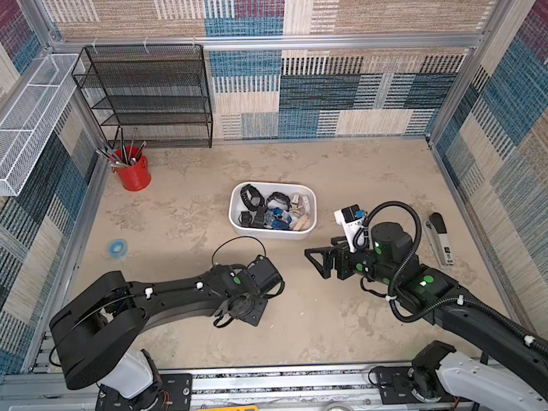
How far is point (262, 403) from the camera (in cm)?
74.2
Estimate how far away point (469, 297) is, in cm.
55.0
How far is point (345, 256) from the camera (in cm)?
70.3
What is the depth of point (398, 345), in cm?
81.3
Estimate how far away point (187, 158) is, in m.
1.188
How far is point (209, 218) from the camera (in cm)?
104.2
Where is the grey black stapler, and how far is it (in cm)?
(435, 226), 95.4 cm
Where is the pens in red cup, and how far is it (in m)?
(125, 159), 1.070 m
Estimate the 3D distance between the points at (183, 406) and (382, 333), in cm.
48.0
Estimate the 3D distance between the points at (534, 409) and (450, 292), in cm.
17.5
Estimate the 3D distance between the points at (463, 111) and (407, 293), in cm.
76.0
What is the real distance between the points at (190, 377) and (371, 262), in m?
0.473
